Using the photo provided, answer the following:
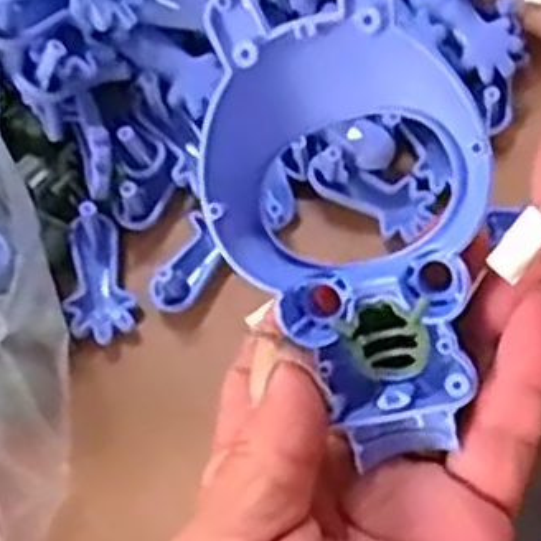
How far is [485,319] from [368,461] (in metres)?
0.042

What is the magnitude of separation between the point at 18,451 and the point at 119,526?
1.33 inches

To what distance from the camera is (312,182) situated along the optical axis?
0.298 metres

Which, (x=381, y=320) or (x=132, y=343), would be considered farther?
(x=132, y=343)

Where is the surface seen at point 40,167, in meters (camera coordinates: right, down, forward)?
(-0.065, -0.029, 0.295)

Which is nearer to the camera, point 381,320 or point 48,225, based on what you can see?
point 381,320

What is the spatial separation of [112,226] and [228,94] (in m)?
0.099

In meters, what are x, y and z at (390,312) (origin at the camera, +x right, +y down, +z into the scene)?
(0.027, 0.009, 0.215)

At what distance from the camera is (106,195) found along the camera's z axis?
0.955ft

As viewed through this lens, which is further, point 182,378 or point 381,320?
point 182,378

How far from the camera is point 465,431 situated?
0.209 m

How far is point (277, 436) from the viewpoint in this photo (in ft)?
0.660

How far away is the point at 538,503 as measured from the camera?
352 mm

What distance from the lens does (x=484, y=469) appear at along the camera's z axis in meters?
0.208

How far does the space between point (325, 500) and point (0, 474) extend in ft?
0.310

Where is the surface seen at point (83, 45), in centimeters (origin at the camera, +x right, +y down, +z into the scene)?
(-5.1, -6.2, 29.0)

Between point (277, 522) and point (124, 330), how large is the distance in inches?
4.15

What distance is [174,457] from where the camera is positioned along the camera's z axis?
274 mm

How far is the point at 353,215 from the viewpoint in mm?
300

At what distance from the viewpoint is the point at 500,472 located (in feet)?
0.681
